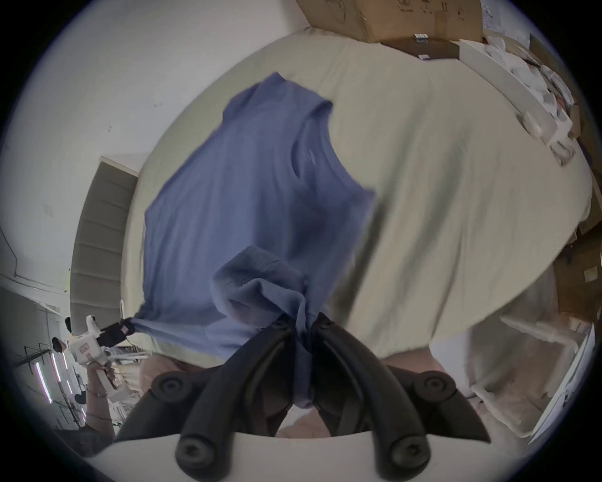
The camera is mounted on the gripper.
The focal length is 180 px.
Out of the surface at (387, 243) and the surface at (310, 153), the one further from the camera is the surface at (310, 153).
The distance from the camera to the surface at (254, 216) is 23.9 cm.
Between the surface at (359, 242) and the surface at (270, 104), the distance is 32.4 cm.
